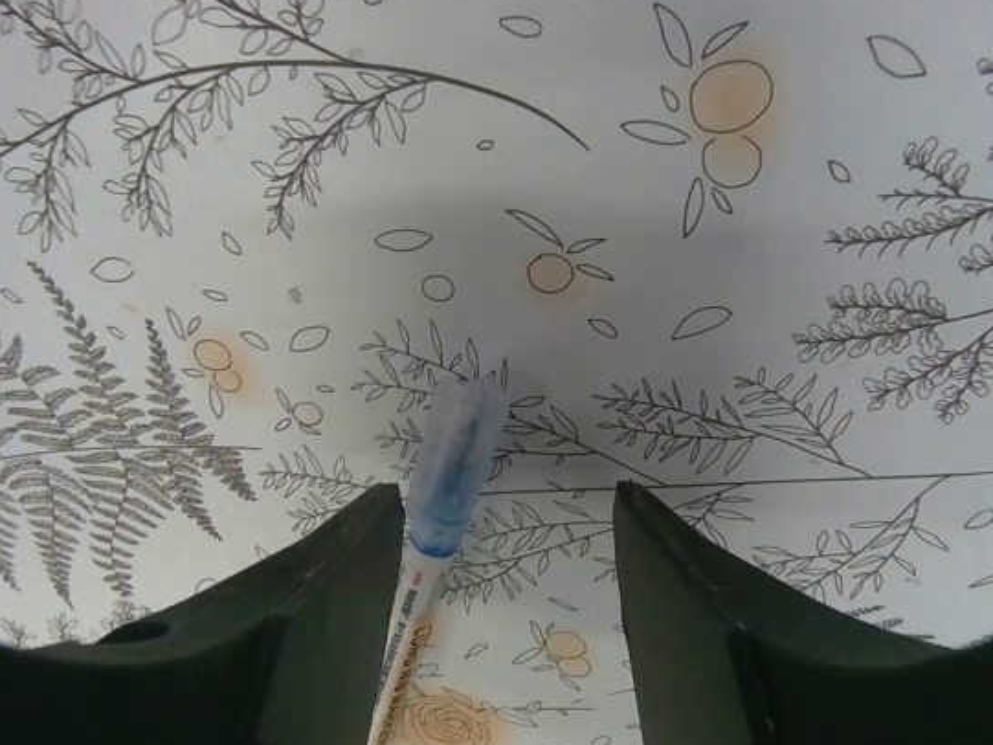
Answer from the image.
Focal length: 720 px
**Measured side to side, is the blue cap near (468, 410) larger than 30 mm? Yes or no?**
no

